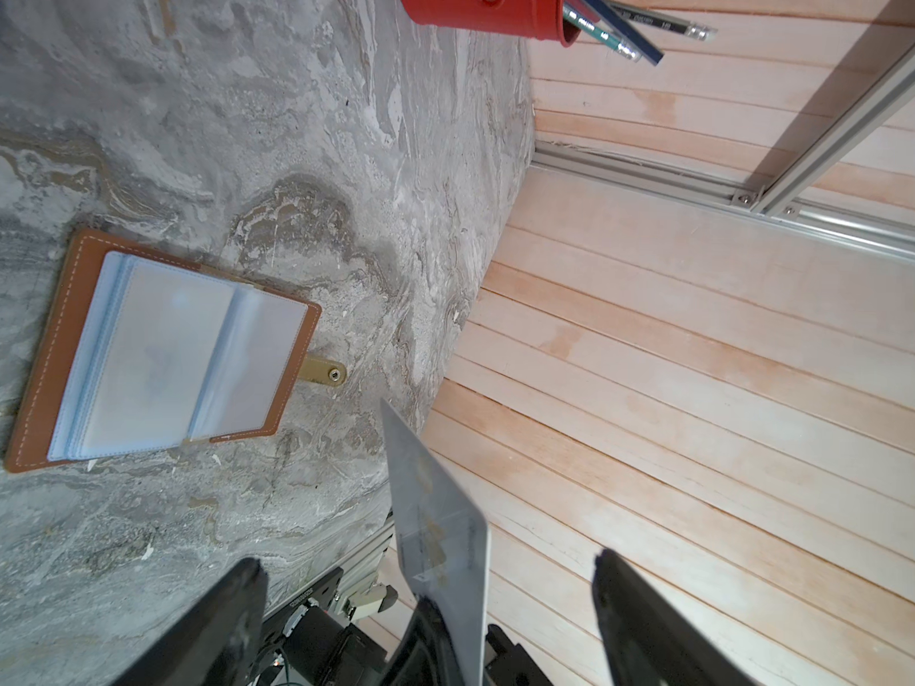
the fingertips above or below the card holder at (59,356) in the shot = Below.
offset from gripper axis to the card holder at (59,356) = Left by 15.5cm / up by 1.3cm.
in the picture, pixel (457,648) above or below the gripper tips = Below.
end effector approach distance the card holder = 8.8cm.
